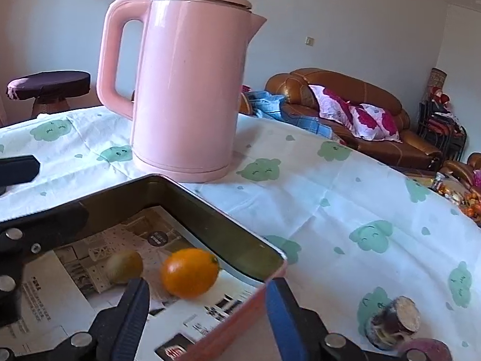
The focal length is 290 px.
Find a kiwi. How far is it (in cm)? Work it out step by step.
Pixel: (124, 267)
Opposite edges: (106, 275), (142, 258)
Apparent size = sqrt((142 - 106)^2 + (275 - 258)^2) = 40 px
Physical size ≈ 2.9 cm
Distance from the camera = focal length * physical size / apparent size = 290 * 2.9 / 40 = 21.0 cm
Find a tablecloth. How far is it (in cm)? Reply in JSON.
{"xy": [334, 186], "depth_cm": 35.3}
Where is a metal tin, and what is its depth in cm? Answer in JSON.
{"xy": [226, 236], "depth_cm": 23.1}
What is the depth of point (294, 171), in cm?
37.9
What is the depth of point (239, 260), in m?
0.230
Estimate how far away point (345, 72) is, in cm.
266.4
